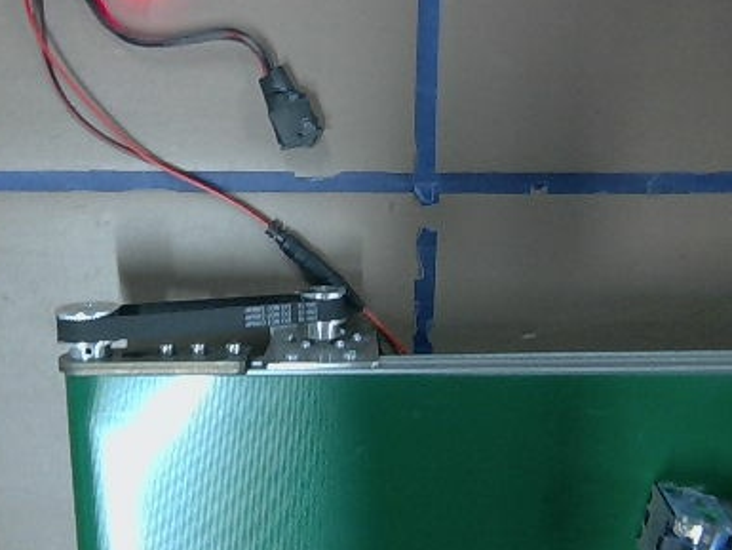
What distance is there between the point at [166, 450] and the point at [192, 324], in metres? Answer in JSON.
Answer: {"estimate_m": 0.054}
What is the depth value of the point at [447, 385], in metres? Answer in JSON.
Answer: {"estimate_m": 0.366}
How far away does the point at [679, 56] sit from the point where this was shot, in metres? Answer in JSON.
Answer: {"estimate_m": 0.418}
depth of the point at [318, 510]
Answer in metres. Answer in JSON.
Answer: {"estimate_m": 0.375}
